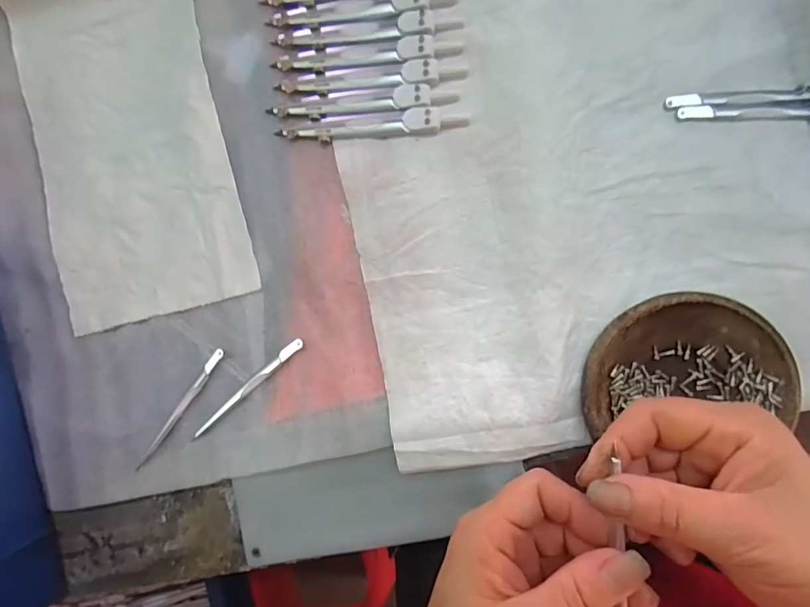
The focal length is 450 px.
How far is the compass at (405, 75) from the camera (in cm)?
30.1
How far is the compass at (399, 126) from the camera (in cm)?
30.0
